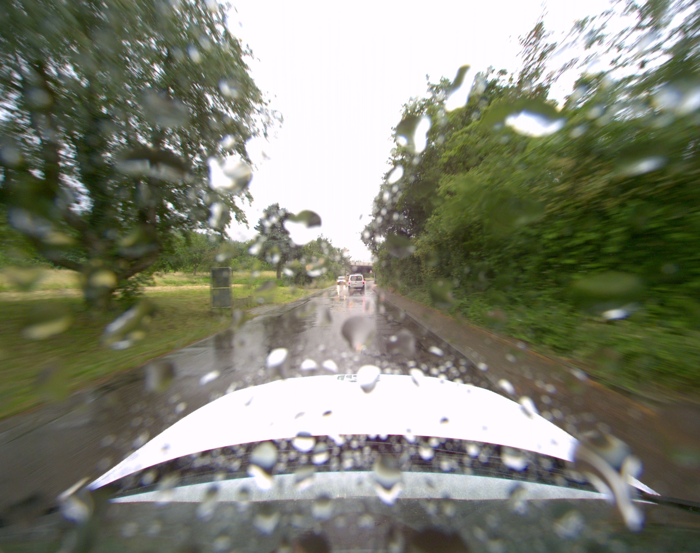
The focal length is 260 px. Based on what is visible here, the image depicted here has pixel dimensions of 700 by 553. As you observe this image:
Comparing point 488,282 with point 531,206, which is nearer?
point 531,206

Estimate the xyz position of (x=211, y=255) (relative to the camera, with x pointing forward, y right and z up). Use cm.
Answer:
(4059, -2222, 294)

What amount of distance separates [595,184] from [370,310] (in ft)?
29.8

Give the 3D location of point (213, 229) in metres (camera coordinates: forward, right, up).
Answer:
(10.29, -5.55, 1.76)

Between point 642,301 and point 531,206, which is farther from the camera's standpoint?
point 531,206

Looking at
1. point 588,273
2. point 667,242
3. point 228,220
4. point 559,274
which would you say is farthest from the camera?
point 228,220

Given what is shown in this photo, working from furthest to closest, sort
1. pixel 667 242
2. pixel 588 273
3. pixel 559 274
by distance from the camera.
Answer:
pixel 559 274 > pixel 588 273 > pixel 667 242

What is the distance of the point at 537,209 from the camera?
17.2 feet

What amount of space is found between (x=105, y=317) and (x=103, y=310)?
0.33m

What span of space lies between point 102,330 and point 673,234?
36.4 ft

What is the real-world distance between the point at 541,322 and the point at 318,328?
18.2ft

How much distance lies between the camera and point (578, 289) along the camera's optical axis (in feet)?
14.3

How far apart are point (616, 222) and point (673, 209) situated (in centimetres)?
58

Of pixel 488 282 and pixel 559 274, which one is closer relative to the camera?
pixel 559 274

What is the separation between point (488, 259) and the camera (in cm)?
728

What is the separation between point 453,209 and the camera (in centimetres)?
710

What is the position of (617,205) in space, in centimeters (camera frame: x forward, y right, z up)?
(373, 374, 97)

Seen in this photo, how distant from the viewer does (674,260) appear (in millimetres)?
3419

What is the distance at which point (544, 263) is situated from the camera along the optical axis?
5227mm

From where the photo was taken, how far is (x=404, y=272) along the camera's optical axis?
18.1 m

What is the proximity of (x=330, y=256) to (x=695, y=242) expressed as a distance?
7544 cm

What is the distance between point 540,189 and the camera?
195 inches

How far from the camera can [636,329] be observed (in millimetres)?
3387
